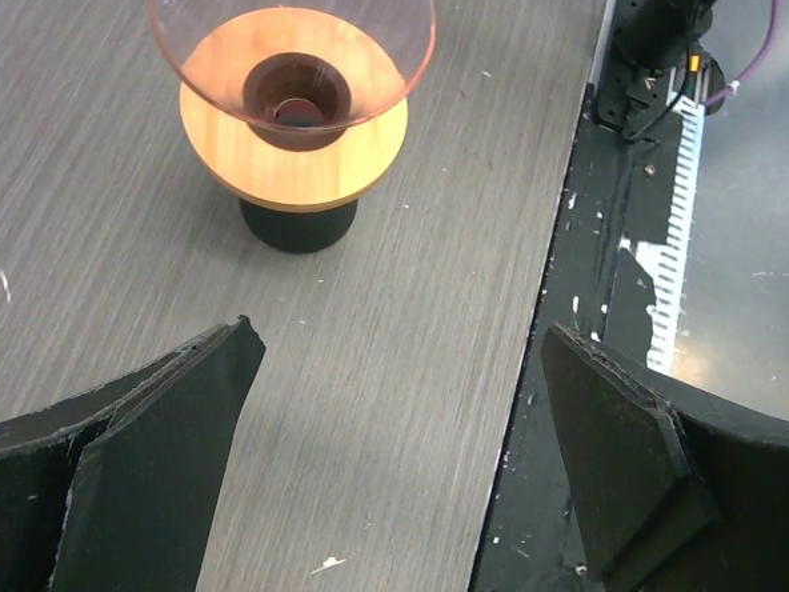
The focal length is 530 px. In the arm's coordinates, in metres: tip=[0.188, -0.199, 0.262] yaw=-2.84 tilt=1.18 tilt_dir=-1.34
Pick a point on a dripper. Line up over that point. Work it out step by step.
Dripper: at (292, 92)
Where the gripper would land: (341, 397)
Error right in the picture ≈ -0.042 m
Error up in the picture ≈ 0.161 m
Picture right, in the arm's axes = (cos(yaw), sin(yaw)) = (cos(-2.84), sin(-2.84)) = (-0.955, -0.297)
Picture up, in the arm's axes = (-sin(yaw), cos(yaw)) = (0.297, -0.955)
Move = error right * picture right + error up * picture up = -0.042 * (-0.955, -0.297) + 0.161 * (0.297, -0.955) = (0.088, -0.141) m
Goal = tip + move = (0.188, -0.199) + (0.088, -0.141) = (0.276, -0.340) m
Length of the move = sqrt(0.088^2 + (-0.141)^2) = 0.166 m
Lined up to begin with (within 0.02 m)? 0.166 >= 0.02, so no
